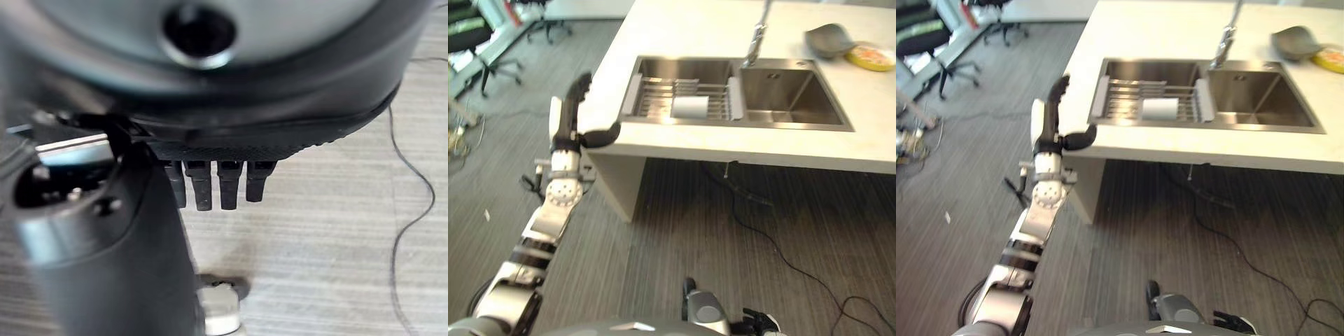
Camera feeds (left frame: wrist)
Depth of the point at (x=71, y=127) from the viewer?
Roughly 5.1 centimetres.

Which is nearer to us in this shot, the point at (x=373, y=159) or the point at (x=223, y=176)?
The point at (x=223, y=176) is nearer the lens.

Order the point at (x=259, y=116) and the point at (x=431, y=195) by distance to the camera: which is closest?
Going with the point at (x=259, y=116).

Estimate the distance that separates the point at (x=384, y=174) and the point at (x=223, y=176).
Somewhere around 63.6 centimetres.

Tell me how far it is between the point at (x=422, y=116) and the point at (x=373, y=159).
About 19.1 centimetres apart.

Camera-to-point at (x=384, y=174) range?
That's 59.3 centimetres.

